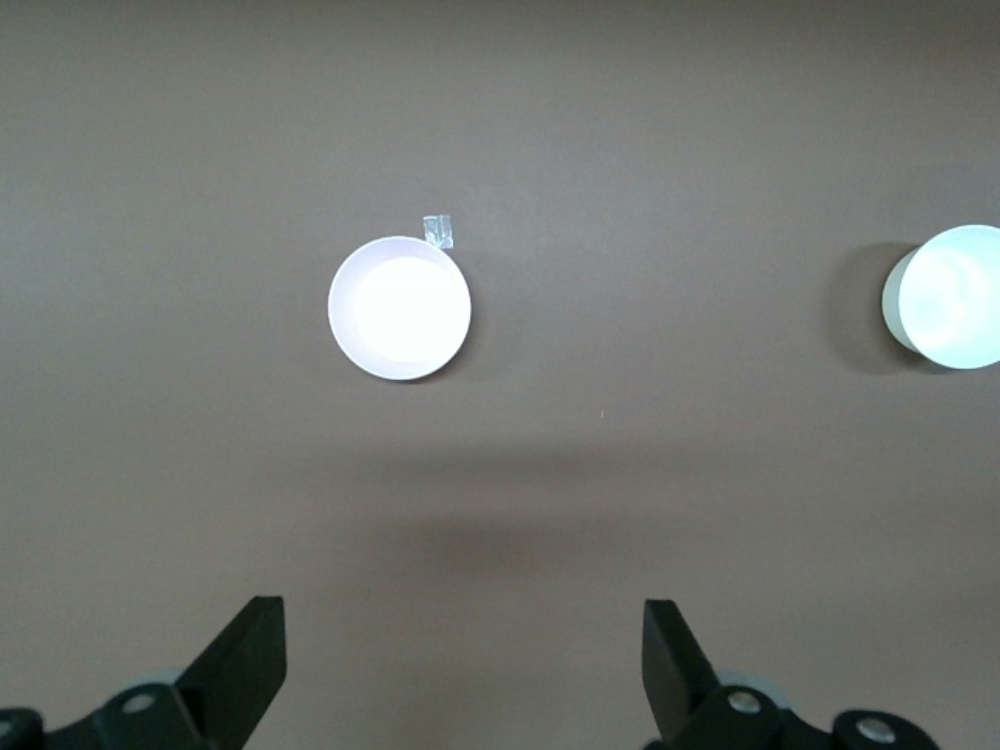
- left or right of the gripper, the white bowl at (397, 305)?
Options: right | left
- left
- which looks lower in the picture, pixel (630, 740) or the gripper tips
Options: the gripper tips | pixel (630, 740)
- pixel (630, 740)
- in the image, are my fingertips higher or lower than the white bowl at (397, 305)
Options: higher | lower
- lower
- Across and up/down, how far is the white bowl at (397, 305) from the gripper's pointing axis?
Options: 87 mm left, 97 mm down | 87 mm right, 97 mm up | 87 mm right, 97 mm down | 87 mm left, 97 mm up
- 87 mm left, 97 mm up
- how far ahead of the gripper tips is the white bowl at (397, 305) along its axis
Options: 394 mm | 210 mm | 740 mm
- 394 mm
